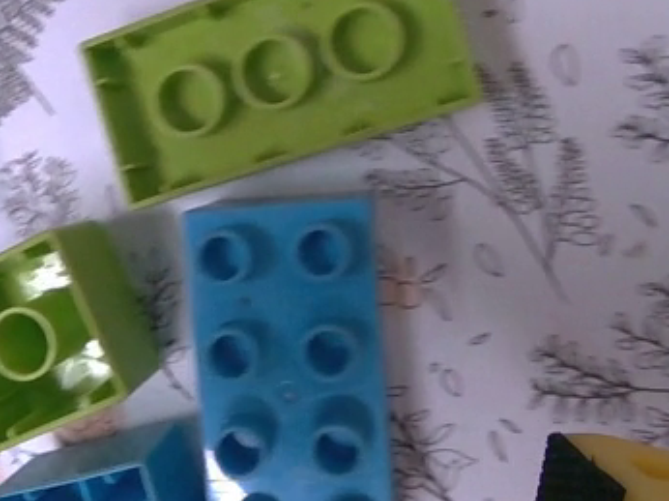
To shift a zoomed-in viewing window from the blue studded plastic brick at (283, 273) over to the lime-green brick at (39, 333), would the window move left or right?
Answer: left
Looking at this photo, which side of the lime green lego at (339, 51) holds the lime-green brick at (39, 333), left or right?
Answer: left
